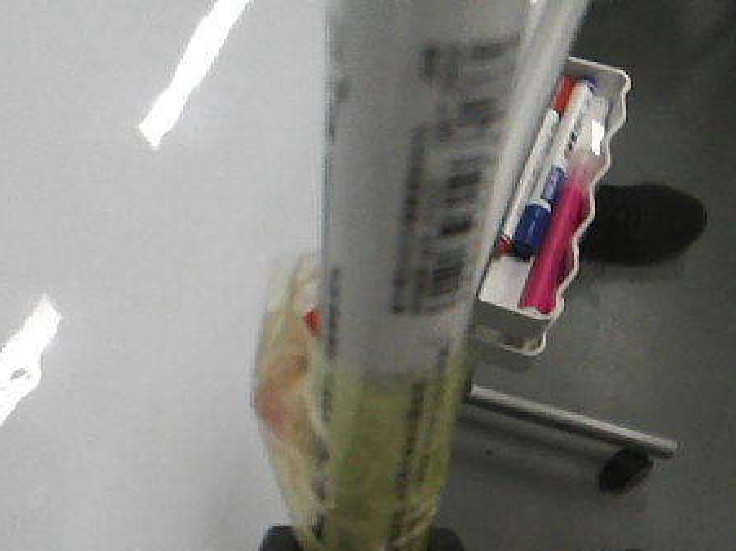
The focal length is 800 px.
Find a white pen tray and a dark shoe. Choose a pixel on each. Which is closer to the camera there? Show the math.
White pen tray: pixel (552, 198), depth ~ 51.6 cm
Dark shoe: pixel (648, 221), depth ~ 137.1 cm
Comparison: 51.6 < 137.1
Closer: white pen tray
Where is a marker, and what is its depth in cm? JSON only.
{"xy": [394, 329], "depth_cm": 8.4}
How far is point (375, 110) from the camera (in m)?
0.071
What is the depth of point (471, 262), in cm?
8.0
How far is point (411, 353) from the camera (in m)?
0.086
